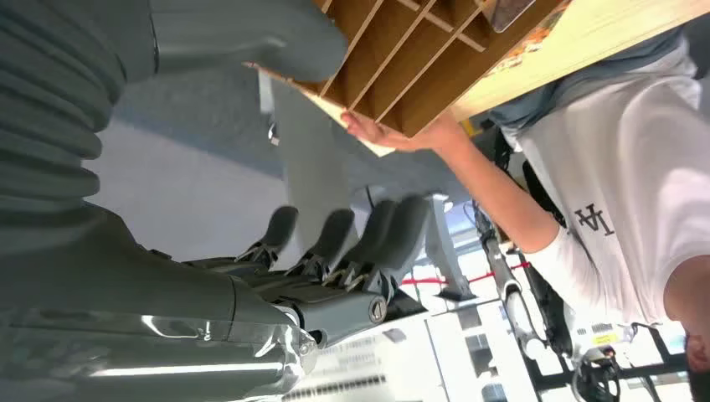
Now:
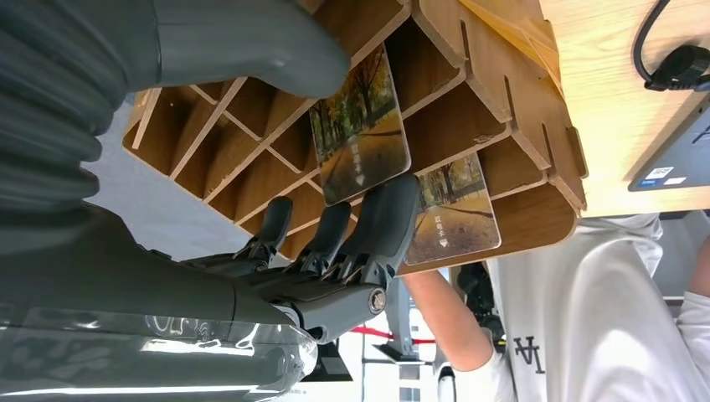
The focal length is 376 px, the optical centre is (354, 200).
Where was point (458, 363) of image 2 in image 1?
[528, 245]
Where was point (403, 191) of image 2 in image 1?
moved
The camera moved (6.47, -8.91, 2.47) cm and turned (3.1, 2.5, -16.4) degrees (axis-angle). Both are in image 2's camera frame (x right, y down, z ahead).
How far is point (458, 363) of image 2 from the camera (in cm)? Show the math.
Match in image 1: (528, 245)
Lens distortion: small
Corrected for the turn = (528, 245) rotated by (-3.1, -2.5, 16.4) degrees = (488, 309)
Parallax in y = 309 - 363 = -54 px
Pixels from centre = 309 - 200 = 109 px
Depth = (focal length · move down - pixels from centre · move ahead) / parallax = (376 · (-8.91) - 109 · 2.47) / (-54) = (-3350.16 - 269.23) / (-54) = -3619.39 / (-54) = 67.0 cm
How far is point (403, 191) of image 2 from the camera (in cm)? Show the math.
Match in image 1: it moved, so can't triangulate
Depth ≈ 14.4 cm
